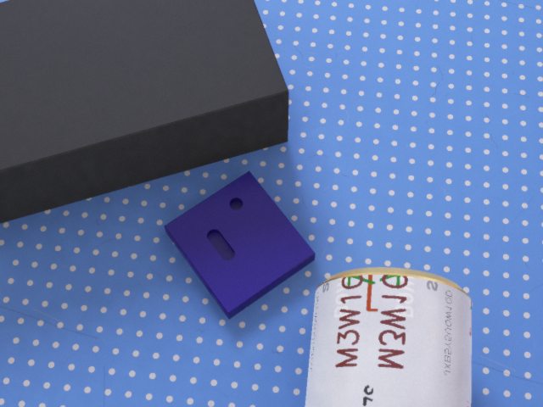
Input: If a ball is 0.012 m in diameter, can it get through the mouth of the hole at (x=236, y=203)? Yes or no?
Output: No
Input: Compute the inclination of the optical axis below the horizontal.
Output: Roughly 66 deg
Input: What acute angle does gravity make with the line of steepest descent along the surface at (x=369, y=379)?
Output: Roughly 70 deg
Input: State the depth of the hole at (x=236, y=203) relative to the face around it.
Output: Roughly 0.005 m
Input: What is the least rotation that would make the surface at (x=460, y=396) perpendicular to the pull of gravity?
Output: Roughly 50 deg
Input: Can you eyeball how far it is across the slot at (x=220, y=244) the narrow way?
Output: Roughly 0.007 m
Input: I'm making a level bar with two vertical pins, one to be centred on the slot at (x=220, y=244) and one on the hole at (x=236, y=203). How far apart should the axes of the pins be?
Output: Roughly 0.025 m
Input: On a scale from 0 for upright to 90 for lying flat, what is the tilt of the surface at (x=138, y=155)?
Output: Roughly 0 deg
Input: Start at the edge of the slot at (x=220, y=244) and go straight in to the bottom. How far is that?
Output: Roughly 0.004 m
